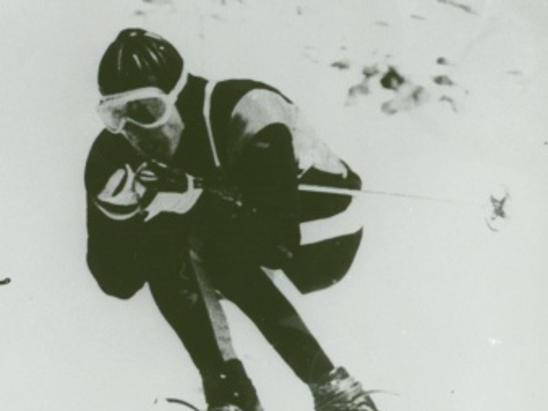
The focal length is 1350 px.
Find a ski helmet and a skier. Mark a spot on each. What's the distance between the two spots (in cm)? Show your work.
Ski helmet: pixel (138, 62), depth ≈ 359.6 cm
Skier: pixel (222, 234), depth ≈ 362.2 cm
Gap across the image ≈ 51.1 cm
Depth gap = 362.2 − 359.6 = 2.6 cm
Straight-line distance = √(gap across the image² + depth gap²) = √(51.1² + 2.6²) = 51.2 cm
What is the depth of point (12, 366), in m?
3.520
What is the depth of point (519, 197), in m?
3.689
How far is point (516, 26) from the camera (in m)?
3.721
